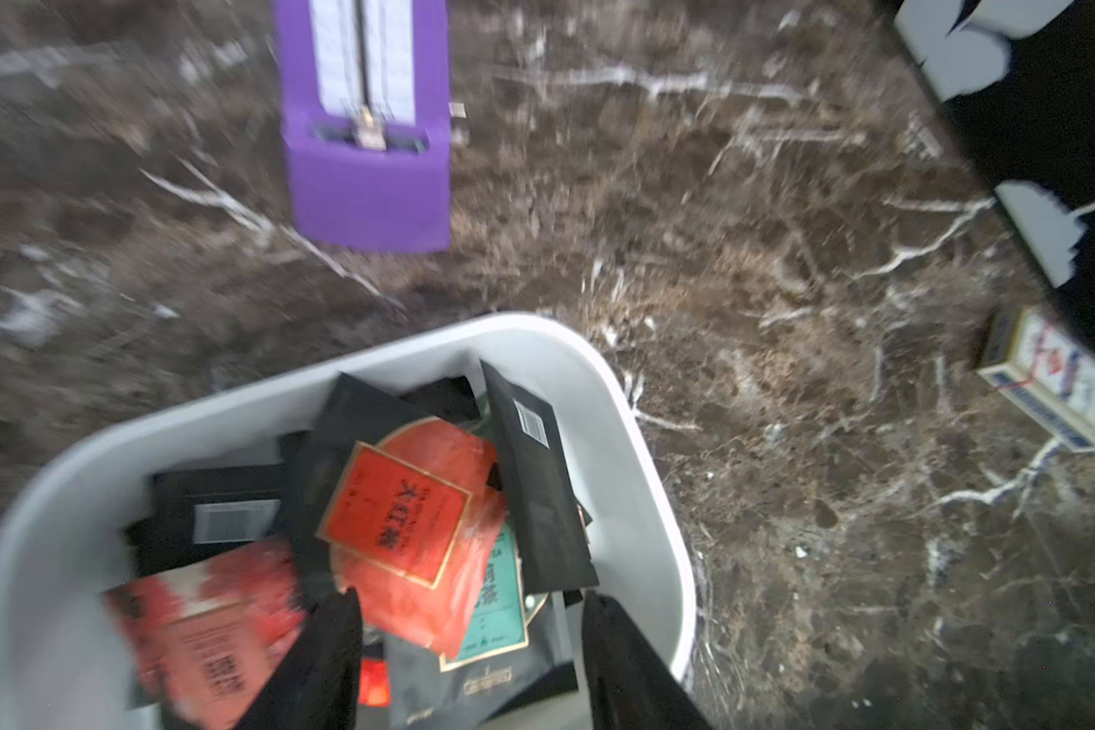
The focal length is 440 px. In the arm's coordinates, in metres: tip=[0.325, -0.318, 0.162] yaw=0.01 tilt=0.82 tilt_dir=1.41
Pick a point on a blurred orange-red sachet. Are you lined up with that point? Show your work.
Blurred orange-red sachet: at (208, 630)
Where the gripper would land if it went straight down: (446, 576)
Gap right in the image ≈ -0.091 m
Gap up in the image ≈ -0.018 m
Image right, in the arm's axes = (cos(yaw), sin(yaw)) = (cos(0.01), sin(0.01)) = (1.000, 0.010)
Image up, in the arm's axes = (-sin(yaw), cos(yaw)) = (-0.010, 1.000)
Move = gap right × image right + gap up × image up = -0.091 × (1.000, 0.010) + (-0.018) × (-0.010, 1.000) = (-0.091, -0.019) m
Target = tip + move = (0.325, -0.318) + (-0.091, -0.019) = (0.234, -0.337) m
Length of the move = √((-0.091)² + (-0.019)²) = 0.093 m
Lined up (within 0.02 m)? 0.093 ≥ 0.02, so no
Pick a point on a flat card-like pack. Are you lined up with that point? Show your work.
Flat card-like pack: at (397, 513)
Where the gripper would land if it went straight down: (446, 576)
Gap right in the image ≈ -0.021 m
Gap up in the image ≈ 0.023 m
Image right, in the arm's axes = (cos(yaw), sin(yaw)) = (cos(0.01), sin(0.01)) = (1.000, 0.010)
Image up, in the arm's axes = (-sin(yaw), cos(yaw)) = (-0.010, 1.000)
Move = gap right × image right + gap up × image up = -0.021 × (1.000, 0.010) + 0.023 × (-0.010, 1.000) = (-0.021, 0.023) m
Target = tip + move = (0.325, -0.318) + (-0.021, 0.023) = (0.304, -0.295) m
Length of the move = √((-0.021)² + 0.023²) = 0.031 m
Lined up (within 0.02 m)? 0.031 ≥ 0.02, so no
